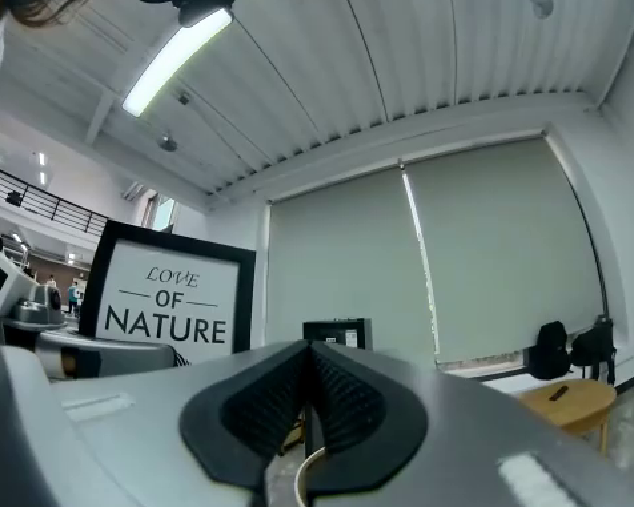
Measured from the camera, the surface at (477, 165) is 1.57 meters away.
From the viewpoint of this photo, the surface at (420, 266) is 1.66 meters away.
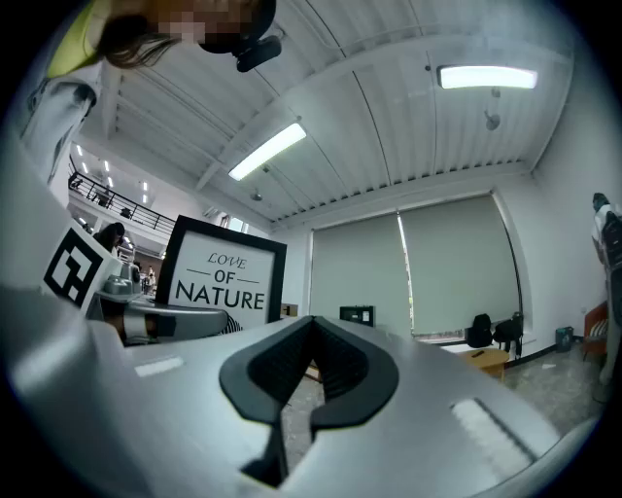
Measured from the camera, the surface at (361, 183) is 2.25 meters away.
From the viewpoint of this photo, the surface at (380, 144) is 1.56 meters away.
